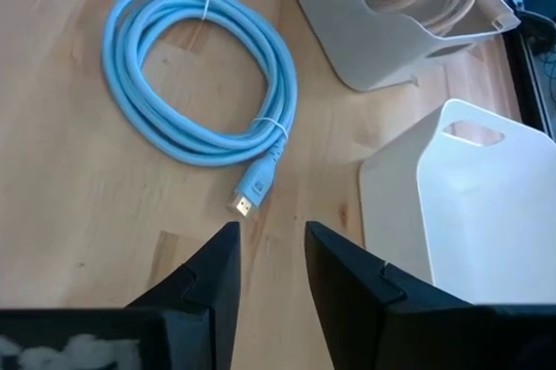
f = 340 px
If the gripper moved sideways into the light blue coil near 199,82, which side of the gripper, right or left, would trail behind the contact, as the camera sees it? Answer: Right.
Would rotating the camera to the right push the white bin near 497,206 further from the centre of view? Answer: No.
